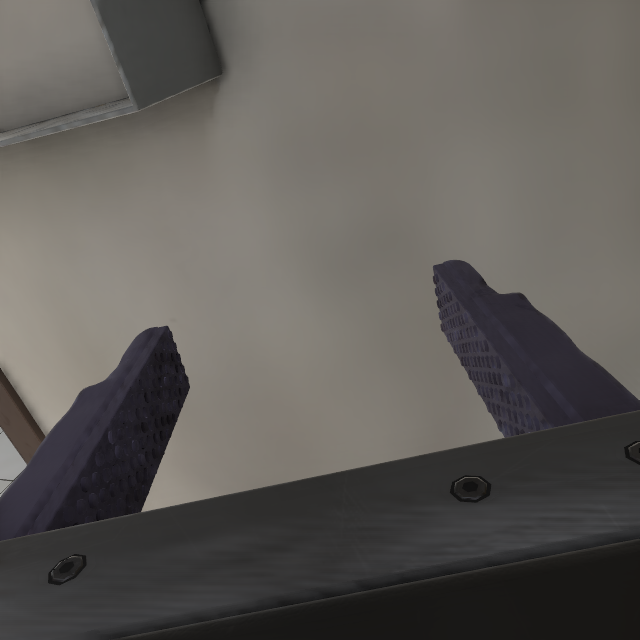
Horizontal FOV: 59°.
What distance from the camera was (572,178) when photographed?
377 mm

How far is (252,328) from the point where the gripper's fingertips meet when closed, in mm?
365

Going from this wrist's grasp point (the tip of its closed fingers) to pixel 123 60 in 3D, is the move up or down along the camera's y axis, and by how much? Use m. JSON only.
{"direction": "up", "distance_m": 0.151}

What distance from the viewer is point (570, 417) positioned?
9.2cm

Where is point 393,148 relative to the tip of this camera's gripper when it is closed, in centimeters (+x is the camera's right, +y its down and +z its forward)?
(5.7, -12.6, 22.0)

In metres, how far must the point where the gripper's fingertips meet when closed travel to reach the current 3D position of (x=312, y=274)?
0.30

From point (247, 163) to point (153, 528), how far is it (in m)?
0.41

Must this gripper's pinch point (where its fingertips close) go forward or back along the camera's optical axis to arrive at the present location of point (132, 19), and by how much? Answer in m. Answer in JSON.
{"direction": "forward", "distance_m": 0.143}

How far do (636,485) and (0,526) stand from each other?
100 millimetres

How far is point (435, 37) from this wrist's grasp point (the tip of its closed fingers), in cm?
26.3

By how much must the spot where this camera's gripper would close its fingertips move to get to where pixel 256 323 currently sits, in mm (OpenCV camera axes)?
(-57, 1, 355)

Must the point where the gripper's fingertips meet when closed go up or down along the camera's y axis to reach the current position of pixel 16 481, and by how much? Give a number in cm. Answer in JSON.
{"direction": "down", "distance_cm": 3.0}

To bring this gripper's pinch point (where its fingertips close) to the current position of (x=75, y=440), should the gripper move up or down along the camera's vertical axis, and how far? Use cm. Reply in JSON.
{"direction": "down", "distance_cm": 2.4}

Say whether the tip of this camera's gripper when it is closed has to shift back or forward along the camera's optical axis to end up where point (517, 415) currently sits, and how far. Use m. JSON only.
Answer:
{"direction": "back", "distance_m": 0.076}

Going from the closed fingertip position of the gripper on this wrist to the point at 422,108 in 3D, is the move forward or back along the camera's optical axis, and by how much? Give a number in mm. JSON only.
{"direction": "forward", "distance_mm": 198}

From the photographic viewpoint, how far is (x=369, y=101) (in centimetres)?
39.3

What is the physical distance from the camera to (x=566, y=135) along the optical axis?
36.4 centimetres

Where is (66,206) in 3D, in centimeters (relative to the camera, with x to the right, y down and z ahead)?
(-24.3, -10.9, 53.8)

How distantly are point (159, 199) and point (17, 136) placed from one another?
0.14 m

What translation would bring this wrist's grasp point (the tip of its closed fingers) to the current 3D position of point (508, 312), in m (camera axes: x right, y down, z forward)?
(0.049, -0.004, -0.053)
